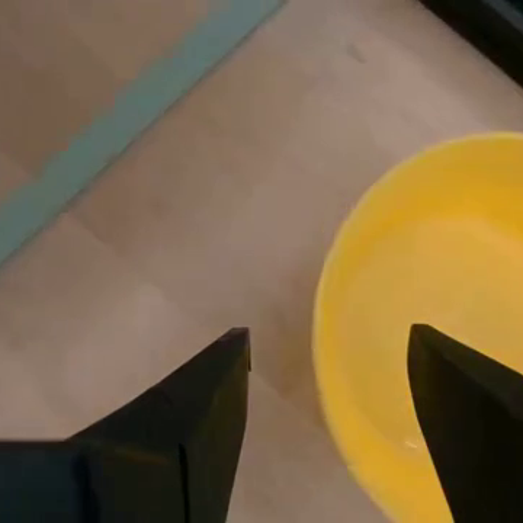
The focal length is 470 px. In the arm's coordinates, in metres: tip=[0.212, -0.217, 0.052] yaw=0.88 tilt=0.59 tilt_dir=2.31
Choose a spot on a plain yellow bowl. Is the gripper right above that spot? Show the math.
Plain yellow bowl: at (507, 246)
Going straight down, the gripper lands at: (317, 347)
Error right in the image: about 0.073 m
Error up in the image: about 0.036 m
Image right, in the arm's axes = (cos(yaw), sin(yaw)) = (cos(0.88), sin(0.88)) = (0.637, 0.771)
Image up, in the arm's axes = (-sin(yaw), cos(yaw)) = (-0.771, 0.637)
Move = error right * image right + error up * image up = 0.073 * (0.637, 0.771) + 0.036 * (-0.771, 0.637) = (0.019, 0.079) m
Target = tip + move = (0.212, -0.217) + (0.019, 0.079) = (0.231, -0.138) m
Length of the move = sqrt(0.019^2 + 0.079^2) = 0.081 m
Lined up (within 0.02 m)? 0.081 >= 0.02, so no
